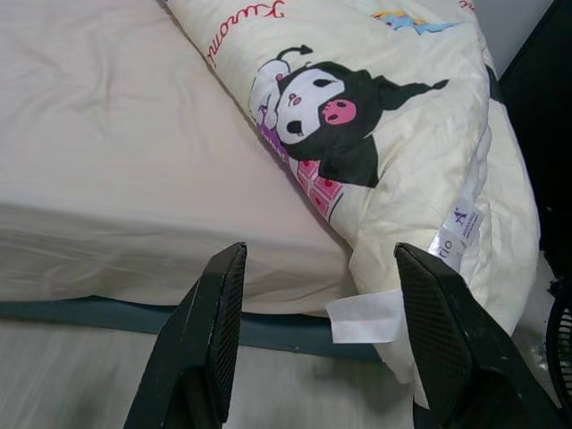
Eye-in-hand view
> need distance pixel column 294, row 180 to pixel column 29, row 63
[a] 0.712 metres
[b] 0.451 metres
b
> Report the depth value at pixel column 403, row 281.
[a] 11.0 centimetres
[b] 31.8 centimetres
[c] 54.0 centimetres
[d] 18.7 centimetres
a
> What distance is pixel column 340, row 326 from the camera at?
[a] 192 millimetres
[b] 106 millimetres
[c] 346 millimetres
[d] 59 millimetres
c
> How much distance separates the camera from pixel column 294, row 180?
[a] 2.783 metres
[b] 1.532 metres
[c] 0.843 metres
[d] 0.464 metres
d
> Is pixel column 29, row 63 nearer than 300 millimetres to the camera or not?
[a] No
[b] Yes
a
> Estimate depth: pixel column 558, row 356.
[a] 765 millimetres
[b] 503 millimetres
b
